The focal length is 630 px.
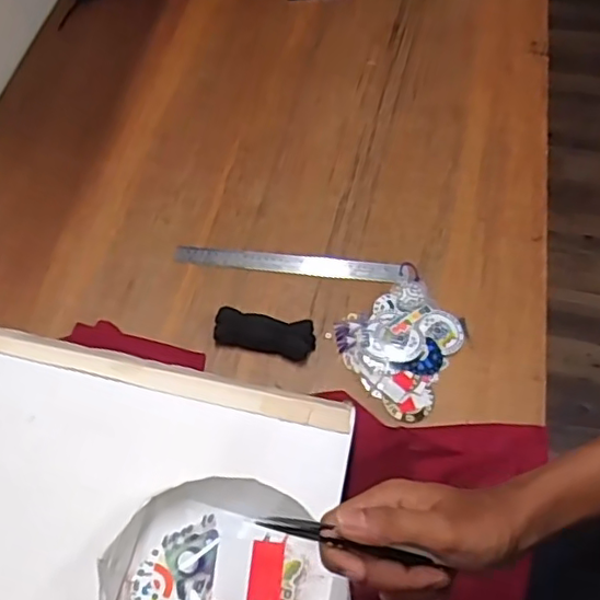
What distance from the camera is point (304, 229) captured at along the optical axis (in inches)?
36.15

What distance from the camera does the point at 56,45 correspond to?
1062 mm

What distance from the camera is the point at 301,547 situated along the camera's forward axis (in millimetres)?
561

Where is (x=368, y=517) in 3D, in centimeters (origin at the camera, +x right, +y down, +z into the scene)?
(4.1, 12.9, 38.9)

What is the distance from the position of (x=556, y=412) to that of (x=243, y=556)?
143.2 cm

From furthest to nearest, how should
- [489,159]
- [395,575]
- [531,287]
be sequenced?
[489,159], [531,287], [395,575]

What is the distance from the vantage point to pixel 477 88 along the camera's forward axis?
3.701ft

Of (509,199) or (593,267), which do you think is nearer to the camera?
(509,199)

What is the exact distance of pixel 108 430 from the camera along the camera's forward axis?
24.31 inches

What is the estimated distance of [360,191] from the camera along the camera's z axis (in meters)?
0.95

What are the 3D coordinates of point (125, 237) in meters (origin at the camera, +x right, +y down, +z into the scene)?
(-0.254, -0.094, 0.913)

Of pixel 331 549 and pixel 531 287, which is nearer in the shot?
pixel 331 549

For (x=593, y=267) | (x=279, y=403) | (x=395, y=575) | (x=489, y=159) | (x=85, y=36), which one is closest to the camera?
(x=395, y=575)

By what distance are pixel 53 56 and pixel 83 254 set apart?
406 mm

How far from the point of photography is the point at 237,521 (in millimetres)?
570

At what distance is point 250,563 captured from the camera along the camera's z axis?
1.224 ft

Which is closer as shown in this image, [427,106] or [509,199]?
[509,199]

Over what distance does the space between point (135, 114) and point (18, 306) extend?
35.1 centimetres

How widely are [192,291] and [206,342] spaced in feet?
0.26

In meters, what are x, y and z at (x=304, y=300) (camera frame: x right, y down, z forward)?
(0.006, -0.002, 0.870)

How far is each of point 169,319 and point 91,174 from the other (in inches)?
11.18

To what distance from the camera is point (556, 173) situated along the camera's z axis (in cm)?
198.4

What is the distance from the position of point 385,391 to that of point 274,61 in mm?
610
